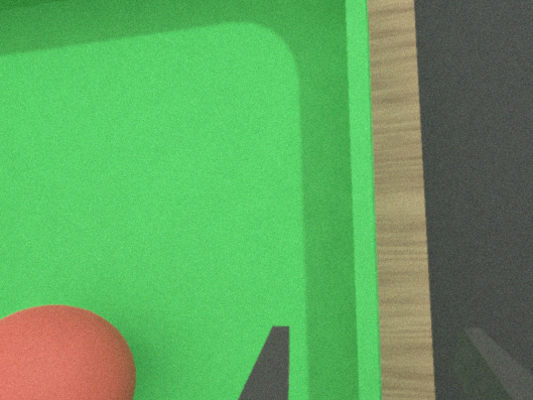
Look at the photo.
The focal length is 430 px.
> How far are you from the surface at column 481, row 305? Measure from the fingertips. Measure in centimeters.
6.5cm
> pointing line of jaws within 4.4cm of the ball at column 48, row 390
No
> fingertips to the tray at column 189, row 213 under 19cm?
Yes
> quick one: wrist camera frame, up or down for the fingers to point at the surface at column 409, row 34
Up
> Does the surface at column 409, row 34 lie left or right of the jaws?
Right
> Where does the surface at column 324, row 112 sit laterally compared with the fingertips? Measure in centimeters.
0.9cm left
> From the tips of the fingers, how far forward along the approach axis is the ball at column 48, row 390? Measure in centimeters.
1.2cm
